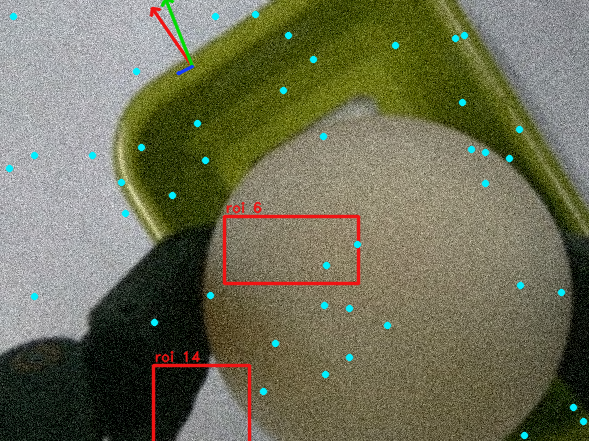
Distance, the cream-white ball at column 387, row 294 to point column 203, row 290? About 3.2 centimeters
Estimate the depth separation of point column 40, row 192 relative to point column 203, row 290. About 7.7 centimeters
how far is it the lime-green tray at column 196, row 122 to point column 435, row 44 About 6.5 centimeters
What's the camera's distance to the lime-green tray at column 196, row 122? About 12.9 centimeters
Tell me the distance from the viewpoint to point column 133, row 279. About 7.6 centimeters
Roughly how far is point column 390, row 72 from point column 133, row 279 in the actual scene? About 9.3 centimeters
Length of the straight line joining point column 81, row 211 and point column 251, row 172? About 10.0 centimeters
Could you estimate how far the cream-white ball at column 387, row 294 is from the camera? About 7.2 centimeters
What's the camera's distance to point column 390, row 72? About 13.3 centimeters
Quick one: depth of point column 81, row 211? About 15.8 centimeters
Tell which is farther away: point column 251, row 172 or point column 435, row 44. Point column 435, row 44
